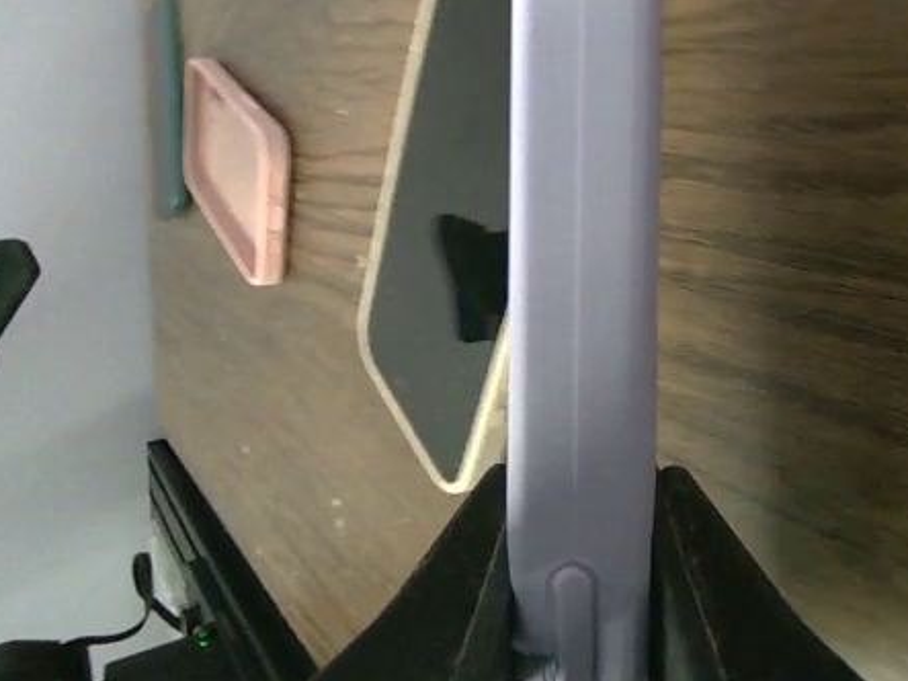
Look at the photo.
Question: what's the side-to-side gap from the fingers to the phone at pixel column 435, row 327
Tell me briefly.
Answer: Roughly 0.042 meters to the left.

Question: So is the pink case at pixel column 234, row 144 left of the fingers, or right of them? Tell me briefly.
Answer: The pink case at pixel column 234, row 144? left.

Question: how far ahead along the gripper direction is the phone at pixel column 435, row 327
Tell me briefly.
Answer: About 0.117 meters.

Question: After going 0.22 meters forward, am I still short of the pink case at pixel column 234, row 144?
Answer: yes

